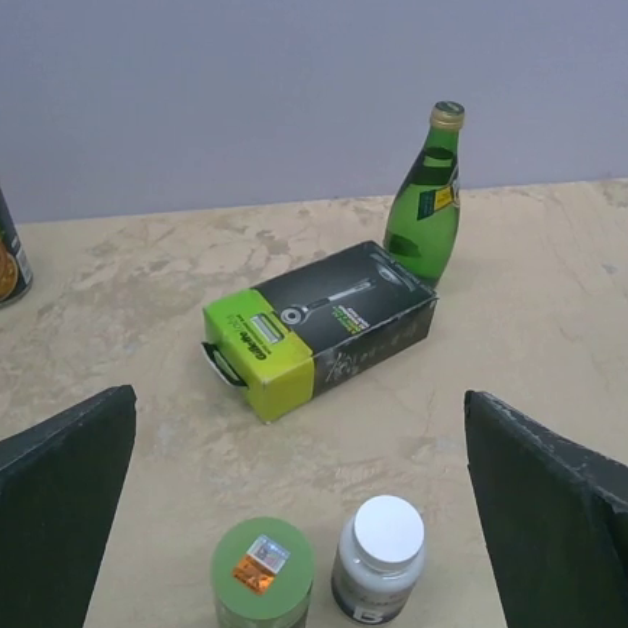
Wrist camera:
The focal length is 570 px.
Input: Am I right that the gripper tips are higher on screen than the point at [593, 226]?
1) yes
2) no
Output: 2
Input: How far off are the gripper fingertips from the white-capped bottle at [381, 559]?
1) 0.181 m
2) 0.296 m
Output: 1
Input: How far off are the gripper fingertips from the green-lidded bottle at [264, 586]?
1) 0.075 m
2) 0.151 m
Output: 2
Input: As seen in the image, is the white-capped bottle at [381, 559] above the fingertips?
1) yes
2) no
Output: 2
